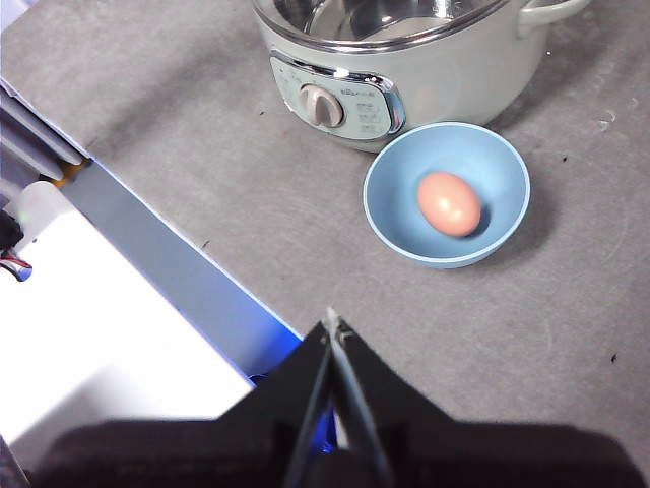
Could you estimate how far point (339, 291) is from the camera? About 38.4cm.
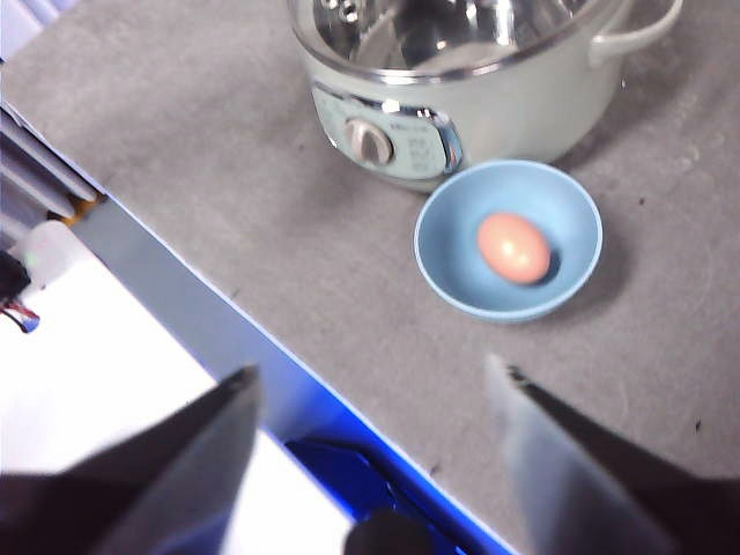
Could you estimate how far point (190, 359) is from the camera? About 42.5cm.
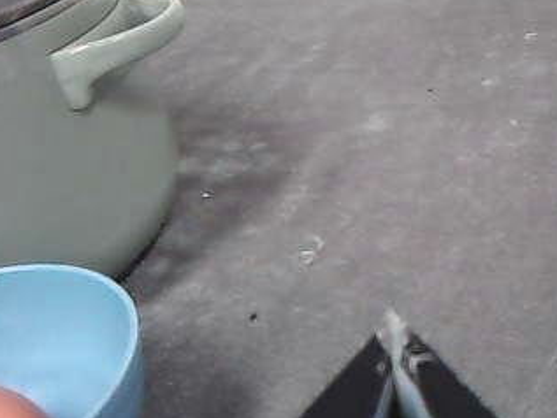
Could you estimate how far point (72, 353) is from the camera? About 31.7cm.
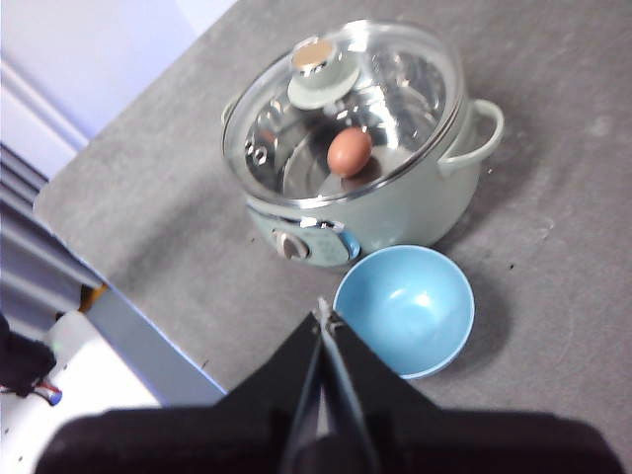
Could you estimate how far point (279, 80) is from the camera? About 46.7cm.
